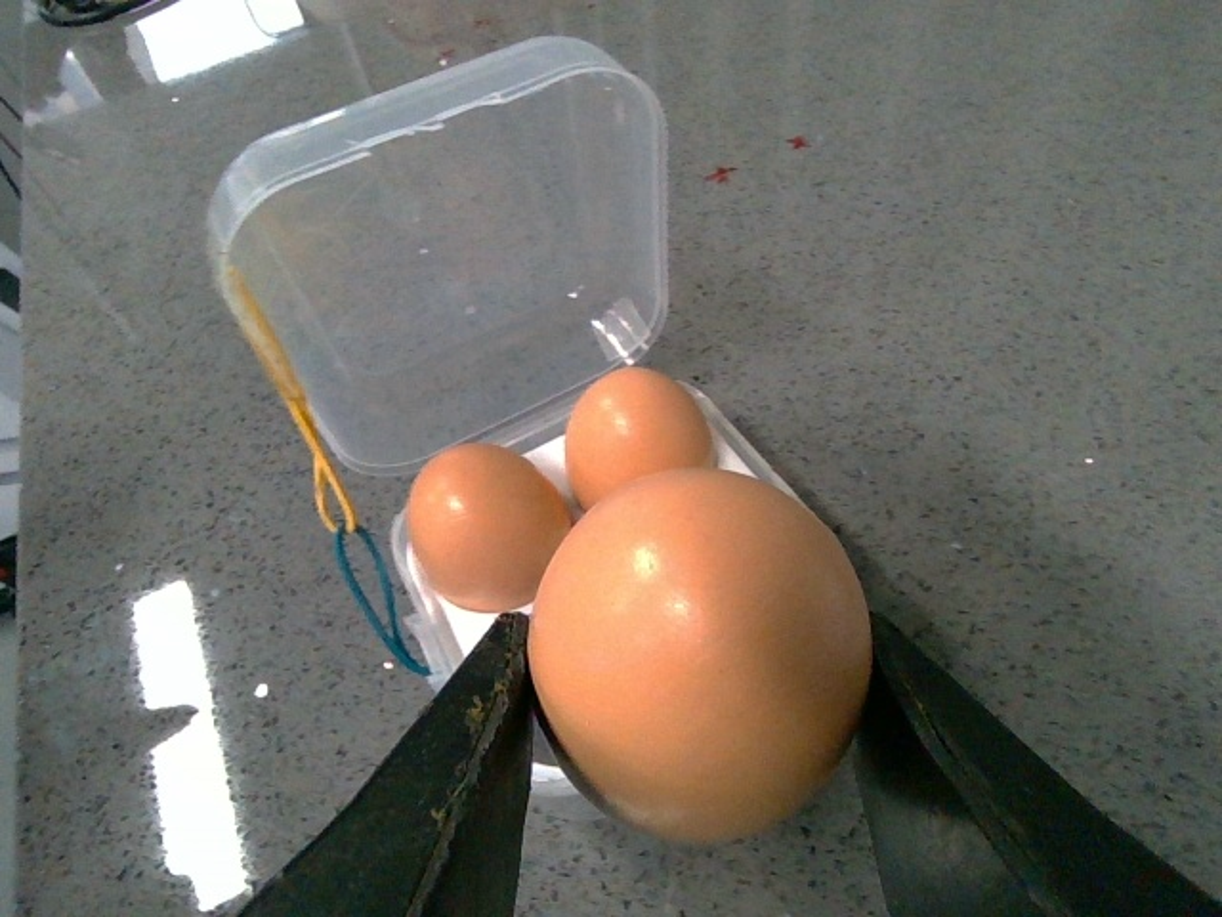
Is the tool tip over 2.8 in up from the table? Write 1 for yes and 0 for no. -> 1
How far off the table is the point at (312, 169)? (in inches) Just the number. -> 5.3
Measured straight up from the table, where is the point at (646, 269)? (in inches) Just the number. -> 2.9
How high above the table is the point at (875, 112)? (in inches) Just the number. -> 0.0
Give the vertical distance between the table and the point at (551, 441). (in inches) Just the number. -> 1.5
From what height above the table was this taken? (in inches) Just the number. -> 8.0
